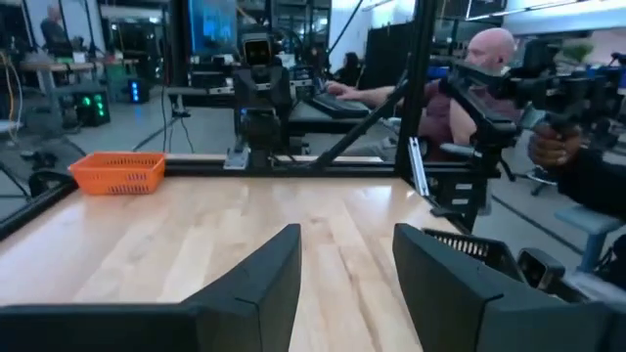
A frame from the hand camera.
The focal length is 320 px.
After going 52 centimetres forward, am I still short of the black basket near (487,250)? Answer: no
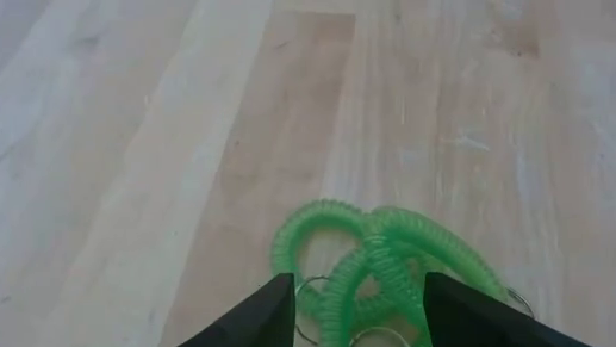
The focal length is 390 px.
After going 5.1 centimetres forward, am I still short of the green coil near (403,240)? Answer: no
